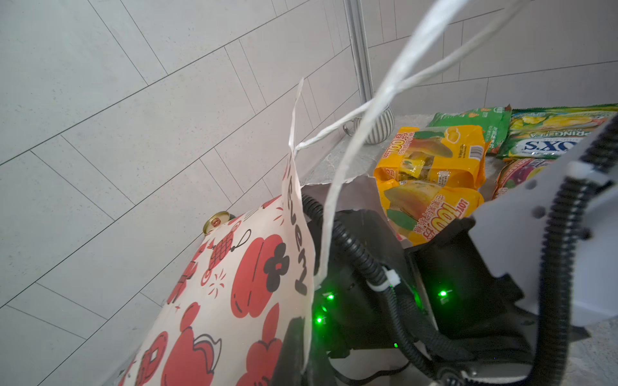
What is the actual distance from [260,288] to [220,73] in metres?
0.442

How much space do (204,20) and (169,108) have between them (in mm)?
166

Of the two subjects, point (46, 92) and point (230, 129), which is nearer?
point (46, 92)

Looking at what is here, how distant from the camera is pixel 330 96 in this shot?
0.662m

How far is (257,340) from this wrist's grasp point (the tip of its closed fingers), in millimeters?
34

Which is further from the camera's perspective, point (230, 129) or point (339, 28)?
point (339, 28)

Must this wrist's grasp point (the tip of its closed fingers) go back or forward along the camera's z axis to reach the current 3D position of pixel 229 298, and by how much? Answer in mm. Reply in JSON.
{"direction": "forward", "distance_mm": 58}

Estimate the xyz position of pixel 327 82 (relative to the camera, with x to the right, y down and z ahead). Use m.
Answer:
(0.083, -0.338, 0.638)

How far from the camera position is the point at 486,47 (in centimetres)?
50.1

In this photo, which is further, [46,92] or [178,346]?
[46,92]

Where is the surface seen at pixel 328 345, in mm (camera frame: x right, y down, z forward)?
(21, 92, 151)

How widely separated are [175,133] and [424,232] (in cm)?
45.2

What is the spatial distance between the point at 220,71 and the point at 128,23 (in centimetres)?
14.5

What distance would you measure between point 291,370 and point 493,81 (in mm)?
744

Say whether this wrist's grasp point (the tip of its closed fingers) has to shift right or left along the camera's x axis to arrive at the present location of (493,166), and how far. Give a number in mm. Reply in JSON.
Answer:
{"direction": "right", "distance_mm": 357}

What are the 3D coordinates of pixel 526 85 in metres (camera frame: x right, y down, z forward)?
(0.526, -0.258, 0.498)

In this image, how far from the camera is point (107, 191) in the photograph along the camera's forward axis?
355 millimetres

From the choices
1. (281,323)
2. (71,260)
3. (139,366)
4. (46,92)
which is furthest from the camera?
(71,260)

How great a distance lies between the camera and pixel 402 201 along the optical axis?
0.348m

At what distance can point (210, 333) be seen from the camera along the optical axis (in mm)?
144

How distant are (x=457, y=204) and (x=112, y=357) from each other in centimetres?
64.6

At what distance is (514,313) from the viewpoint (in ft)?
0.374

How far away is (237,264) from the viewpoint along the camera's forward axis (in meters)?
0.174

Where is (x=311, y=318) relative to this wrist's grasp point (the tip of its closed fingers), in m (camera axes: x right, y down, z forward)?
(0.005, -0.013, -0.017)

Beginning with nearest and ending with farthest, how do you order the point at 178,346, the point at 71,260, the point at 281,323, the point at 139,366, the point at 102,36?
the point at 281,323
the point at 178,346
the point at 139,366
the point at 102,36
the point at 71,260

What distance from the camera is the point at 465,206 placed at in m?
0.303

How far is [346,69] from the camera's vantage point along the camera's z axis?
679 millimetres
